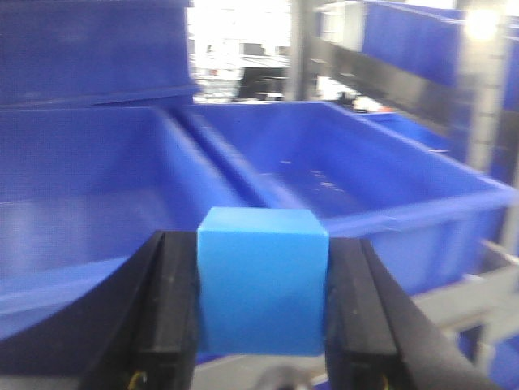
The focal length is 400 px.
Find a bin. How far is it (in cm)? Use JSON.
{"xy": [371, 184], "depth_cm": 73.8}
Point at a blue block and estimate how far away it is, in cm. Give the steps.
Pixel: (263, 256)
Edge pixels: (260, 353), (263, 209)
Span in pixels = √((263 − 260)² + (353 − 209)²) = 144 px
Real span ≈ 3.9 cm
Distance from the camera = focal length × real span ÷ span in pixels = 400 × 3.9 ÷ 144 = 10.8 cm
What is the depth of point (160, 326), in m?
0.08
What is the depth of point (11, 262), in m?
0.53
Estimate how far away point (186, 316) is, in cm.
8.6
